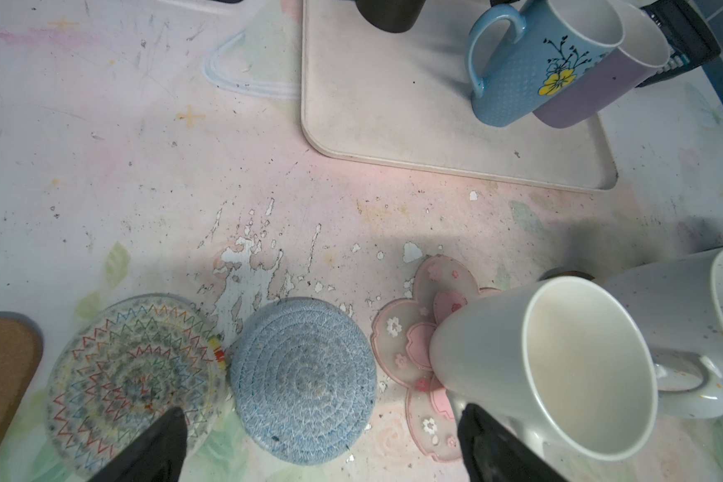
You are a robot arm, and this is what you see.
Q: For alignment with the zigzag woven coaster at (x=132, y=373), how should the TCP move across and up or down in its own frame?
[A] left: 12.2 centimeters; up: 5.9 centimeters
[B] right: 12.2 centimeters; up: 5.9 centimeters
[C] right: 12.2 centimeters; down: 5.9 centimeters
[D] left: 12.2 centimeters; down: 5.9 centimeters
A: D
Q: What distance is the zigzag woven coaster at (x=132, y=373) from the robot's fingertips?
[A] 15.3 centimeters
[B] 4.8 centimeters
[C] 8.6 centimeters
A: A
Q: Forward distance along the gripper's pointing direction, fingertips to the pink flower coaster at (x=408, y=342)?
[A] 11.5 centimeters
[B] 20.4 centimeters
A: A
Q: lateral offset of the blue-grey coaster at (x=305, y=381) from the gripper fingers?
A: Left: 1.1 centimeters
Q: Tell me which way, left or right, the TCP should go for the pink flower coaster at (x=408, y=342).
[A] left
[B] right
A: B
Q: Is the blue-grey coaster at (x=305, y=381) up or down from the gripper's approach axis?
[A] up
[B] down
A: B
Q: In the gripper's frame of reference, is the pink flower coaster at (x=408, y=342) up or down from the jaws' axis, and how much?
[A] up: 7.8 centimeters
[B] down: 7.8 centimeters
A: B
